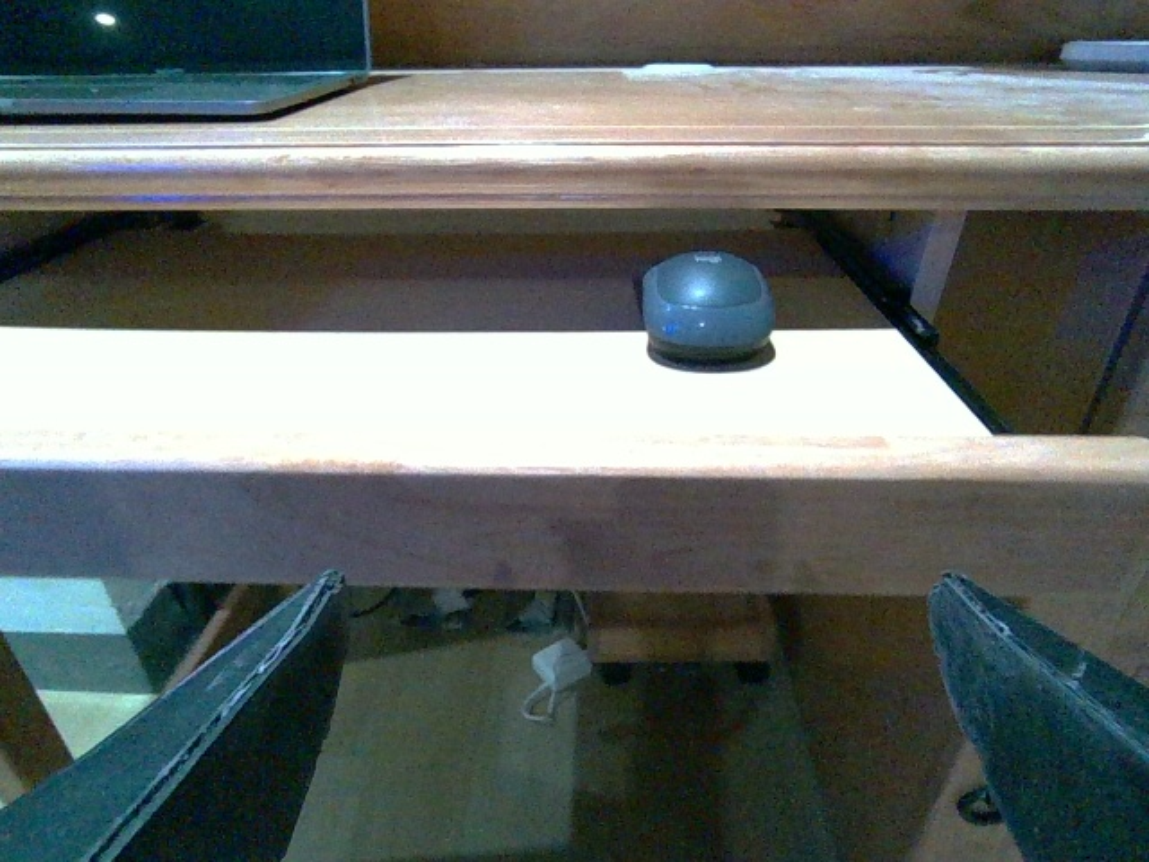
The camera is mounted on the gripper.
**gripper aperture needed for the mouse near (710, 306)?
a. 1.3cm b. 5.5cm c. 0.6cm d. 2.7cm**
b. 5.5cm

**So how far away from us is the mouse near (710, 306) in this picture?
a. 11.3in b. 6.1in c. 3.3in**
a. 11.3in

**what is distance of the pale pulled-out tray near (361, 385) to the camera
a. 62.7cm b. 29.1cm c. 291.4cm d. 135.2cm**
b. 29.1cm

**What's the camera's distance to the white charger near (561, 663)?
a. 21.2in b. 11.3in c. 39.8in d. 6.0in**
c. 39.8in

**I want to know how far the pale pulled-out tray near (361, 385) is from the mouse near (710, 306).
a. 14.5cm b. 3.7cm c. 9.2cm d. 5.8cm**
a. 14.5cm

